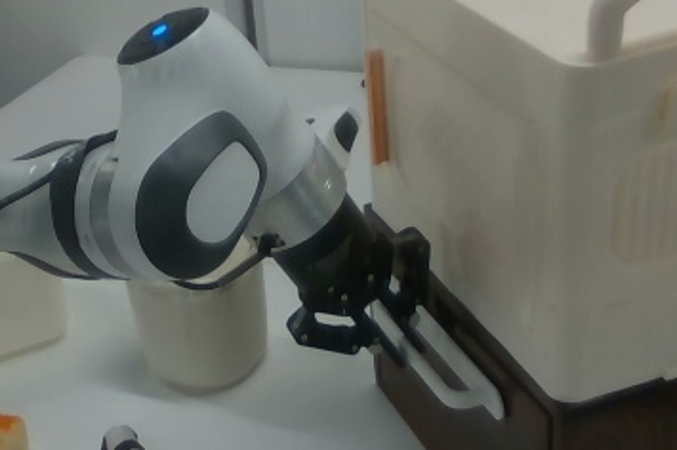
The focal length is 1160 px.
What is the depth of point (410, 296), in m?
0.924
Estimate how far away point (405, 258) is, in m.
0.909
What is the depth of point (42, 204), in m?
0.787
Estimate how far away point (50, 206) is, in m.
0.782
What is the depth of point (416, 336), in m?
0.953
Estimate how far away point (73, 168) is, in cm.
77.4
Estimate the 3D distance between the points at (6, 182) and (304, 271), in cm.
23.0
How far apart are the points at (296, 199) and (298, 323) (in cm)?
14.0
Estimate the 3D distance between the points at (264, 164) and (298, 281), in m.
0.132
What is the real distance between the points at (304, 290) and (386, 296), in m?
0.070
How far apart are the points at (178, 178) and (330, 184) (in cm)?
14.9
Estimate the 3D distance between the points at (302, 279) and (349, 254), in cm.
4.1
